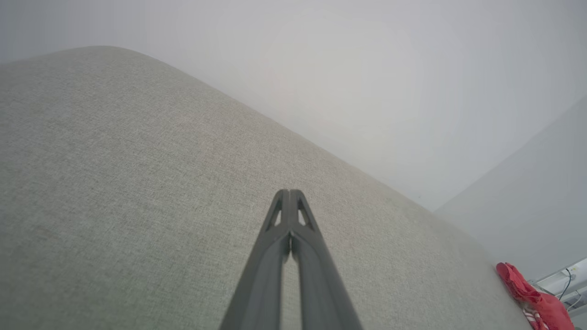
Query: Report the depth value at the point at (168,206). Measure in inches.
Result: Somewhere near 7.4 in.
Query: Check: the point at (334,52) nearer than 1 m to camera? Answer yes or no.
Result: Yes.
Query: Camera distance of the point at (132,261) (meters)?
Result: Roughly 0.152 m from the viewpoint.
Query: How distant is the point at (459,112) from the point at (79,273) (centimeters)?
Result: That's roughly 77.9 cm.
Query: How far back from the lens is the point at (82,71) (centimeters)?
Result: 25.7 cm.
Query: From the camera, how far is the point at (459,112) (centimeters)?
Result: 60.3 cm.
